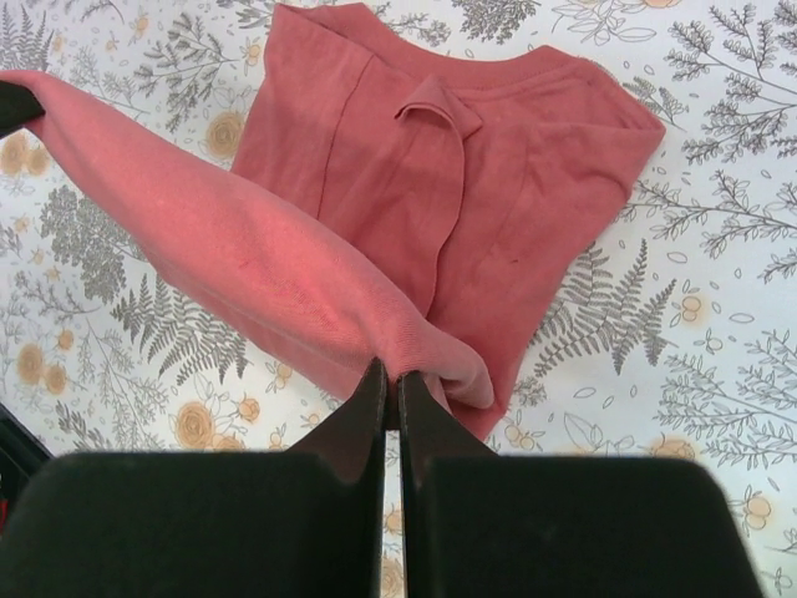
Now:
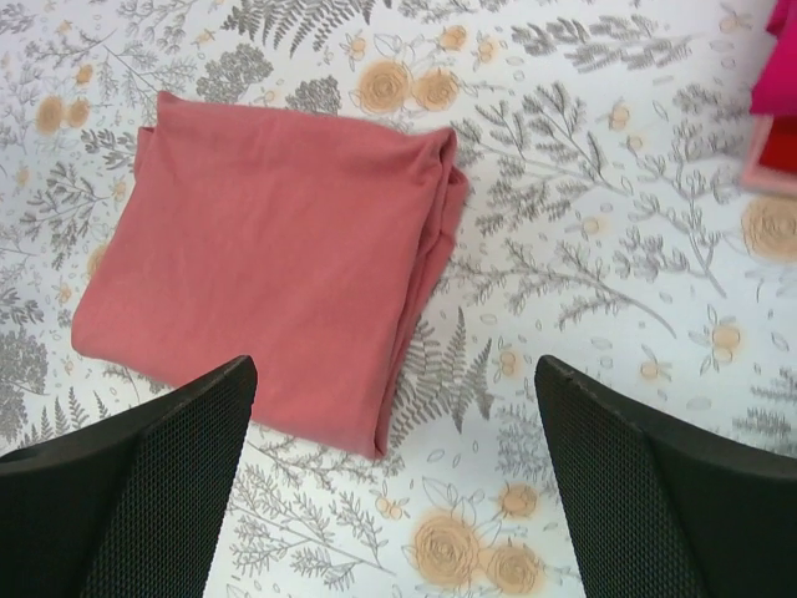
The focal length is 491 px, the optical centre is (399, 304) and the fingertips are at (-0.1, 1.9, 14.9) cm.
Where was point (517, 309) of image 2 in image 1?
[715, 251]
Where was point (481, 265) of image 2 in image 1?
[679, 196]
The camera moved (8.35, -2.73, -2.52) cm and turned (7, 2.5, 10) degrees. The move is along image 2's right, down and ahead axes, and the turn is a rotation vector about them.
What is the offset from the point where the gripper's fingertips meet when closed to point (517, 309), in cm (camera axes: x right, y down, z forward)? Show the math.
In image 1: (715, 251)
Lens distortion: small
With the camera's turn undone = (715, 251) rotated by (-7, -2.5, -10) degrees = (674, 261)
Parallax in x = 674 - 517 = 157 px
Pixels from centre = 674 - 399 = 275 px
Depth = (focal length * move right - pixels from centre * move ahead) / parallax = (491 * 8.35 - 275 * (-2.52)) / 157 = (4099.85 - (-693)) / 157 = 4792.85 / 157 = 30.5 cm
Right of the camera = (x - centre x) * depth / focal length = (517 - 399) * 30.5 / 491 = 7.3 cm
Down from the camera = (y - centre y) * depth / focal length = (309 - 304) * 30.5 / 491 = 0.3 cm
Offset = (right, down, depth) - fingertips = (7.3, 0.3, 30.5) - (-0.1, 1.9, 14.9) = (7.4, -1.6, 15.6) cm
If I closed now, would that point be between the fingertips? no
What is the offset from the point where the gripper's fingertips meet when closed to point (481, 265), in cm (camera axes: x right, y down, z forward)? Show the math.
In image 1: (679, 196)
Lens distortion: small
With the camera's turn undone = (679, 196) rotated by (-7, -2.5, -10) degrees = (628, 216)
Parallax in x = 628 - 481 = 147 px
Pixels from centre = 628 - 399 = 229 px
Depth = (focal length * move right - pixels from centre * move ahead) / parallax = (491 * 8.35 - 229 * (-2.52)) / 147 = (4099.85 - (-577.08)) / 147 = 4676.93 / 147 = 31.8 cm
Right of the camera = (x - centre x) * depth / focal length = (481 - 399) * 31.8 / 491 = 5.3 cm
Down from the camera = (y - centre y) * depth / focal length = (265 - 304) * 31.8 / 491 = -2.5 cm
Offset = (right, down, depth) - fingertips = (5.3, -2.5, 31.8) - (-0.1, 1.9, 14.9) = (5.4, -4.4, 16.9) cm
If I closed now, would that point be between the fingertips? no
